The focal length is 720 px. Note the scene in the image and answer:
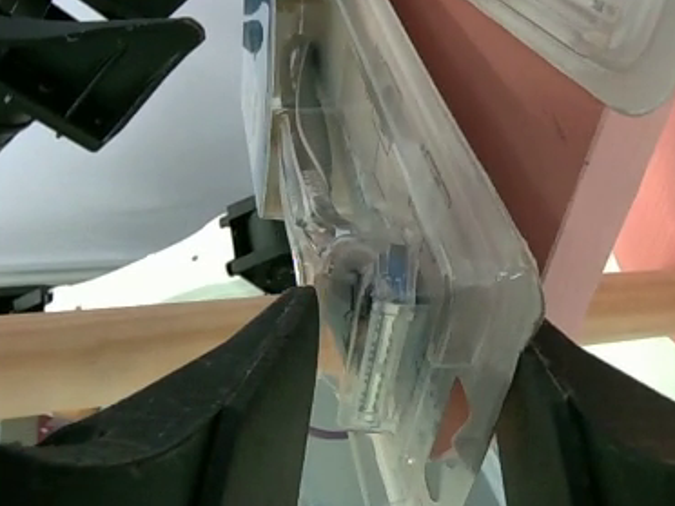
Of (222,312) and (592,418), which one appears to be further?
(222,312)

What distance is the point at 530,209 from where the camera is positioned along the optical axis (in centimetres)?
13.9

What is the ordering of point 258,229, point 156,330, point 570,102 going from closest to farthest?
point 570,102 → point 156,330 → point 258,229

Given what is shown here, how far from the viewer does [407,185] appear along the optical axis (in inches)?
5.02

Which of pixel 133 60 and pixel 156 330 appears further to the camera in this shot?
pixel 133 60

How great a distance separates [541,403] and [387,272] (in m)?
0.044

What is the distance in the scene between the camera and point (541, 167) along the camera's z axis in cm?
13.5

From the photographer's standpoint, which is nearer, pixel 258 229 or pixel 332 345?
pixel 332 345

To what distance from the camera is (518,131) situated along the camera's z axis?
0.142m

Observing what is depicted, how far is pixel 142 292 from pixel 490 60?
0.524 m

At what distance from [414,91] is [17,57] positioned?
0.265 meters

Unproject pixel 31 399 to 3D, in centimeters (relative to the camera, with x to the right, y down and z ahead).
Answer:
(-8.6, 4.1, 21.4)

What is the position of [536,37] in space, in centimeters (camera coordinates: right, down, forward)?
(3.8, -4.2, 13.3)

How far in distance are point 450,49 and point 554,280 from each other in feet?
0.209

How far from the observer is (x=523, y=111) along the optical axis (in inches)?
5.50

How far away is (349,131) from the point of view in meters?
0.169

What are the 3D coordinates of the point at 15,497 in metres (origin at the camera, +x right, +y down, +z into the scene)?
(-0.020, 0.015, 0.047)

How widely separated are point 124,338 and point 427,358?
126mm

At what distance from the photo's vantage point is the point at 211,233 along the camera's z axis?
0.618m

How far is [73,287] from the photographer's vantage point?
0.665 m

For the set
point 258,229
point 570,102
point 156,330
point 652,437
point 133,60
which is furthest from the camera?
point 258,229

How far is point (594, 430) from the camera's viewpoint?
71 mm
